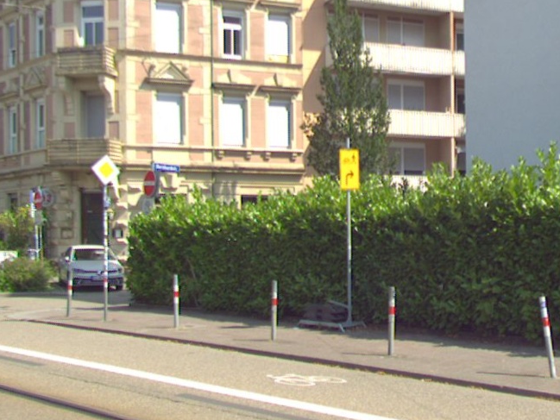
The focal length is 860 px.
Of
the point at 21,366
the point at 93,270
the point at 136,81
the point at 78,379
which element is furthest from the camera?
the point at 136,81

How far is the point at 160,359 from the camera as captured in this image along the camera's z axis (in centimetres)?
1238

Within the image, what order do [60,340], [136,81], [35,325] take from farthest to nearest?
1. [136,81]
2. [35,325]
3. [60,340]

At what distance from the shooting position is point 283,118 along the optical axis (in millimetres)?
37315

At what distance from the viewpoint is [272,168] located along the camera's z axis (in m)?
36.8

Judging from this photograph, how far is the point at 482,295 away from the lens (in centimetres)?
1194

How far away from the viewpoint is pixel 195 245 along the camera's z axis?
57.8ft

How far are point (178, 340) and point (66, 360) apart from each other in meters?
2.51

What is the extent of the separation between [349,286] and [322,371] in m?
3.22

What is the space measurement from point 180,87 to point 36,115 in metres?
6.62

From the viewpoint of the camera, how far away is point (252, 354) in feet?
40.8

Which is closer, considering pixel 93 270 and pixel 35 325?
pixel 35 325

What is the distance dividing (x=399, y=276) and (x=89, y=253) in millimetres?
19034

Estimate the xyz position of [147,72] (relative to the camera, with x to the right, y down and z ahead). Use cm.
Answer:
(-513, -527, 3522)

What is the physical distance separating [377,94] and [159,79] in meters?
8.75

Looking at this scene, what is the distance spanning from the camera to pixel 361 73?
32.3 meters

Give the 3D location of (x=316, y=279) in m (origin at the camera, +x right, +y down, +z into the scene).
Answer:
(0.64, 1.17, 14.80)

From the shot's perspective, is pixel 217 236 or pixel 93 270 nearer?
pixel 217 236

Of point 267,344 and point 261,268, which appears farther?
point 261,268

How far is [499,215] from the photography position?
12.0 m

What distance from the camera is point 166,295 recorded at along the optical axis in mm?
18351

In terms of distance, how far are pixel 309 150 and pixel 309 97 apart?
87.8 inches

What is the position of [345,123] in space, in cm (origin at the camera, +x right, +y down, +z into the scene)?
(286, -356, 3674)
